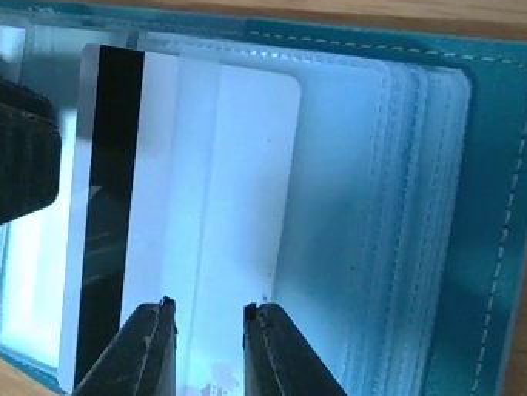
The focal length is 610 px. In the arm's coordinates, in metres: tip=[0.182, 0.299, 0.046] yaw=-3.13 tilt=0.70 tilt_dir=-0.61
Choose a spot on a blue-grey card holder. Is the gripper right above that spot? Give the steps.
Blue-grey card holder: at (515, 77)
Where the gripper would land: (281, 291)
Error right in the image ≈ 0.038 m
Error up in the image ≈ 0.041 m
Image right, in the arm's axes = (cos(yaw), sin(yaw)) = (cos(-3.13), sin(-3.13)) = (-1.000, -0.012)
Image up, in the arm's axes = (-sin(yaw), cos(yaw)) = (0.012, -1.000)
Move = error right × image right + error up × image up = 0.038 × (-1.000, -0.012) + 0.041 × (0.012, -1.000) = (-0.038, -0.041) m
Target = tip + move = (0.182, 0.299) + (-0.038, -0.041) = (0.144, 0.258) m
Distance to move = √((-0.038)² + (-0.041)²) = 0.056 m
Lined up (within 0.02 m)? 0.056 ≥ 0.02, so no
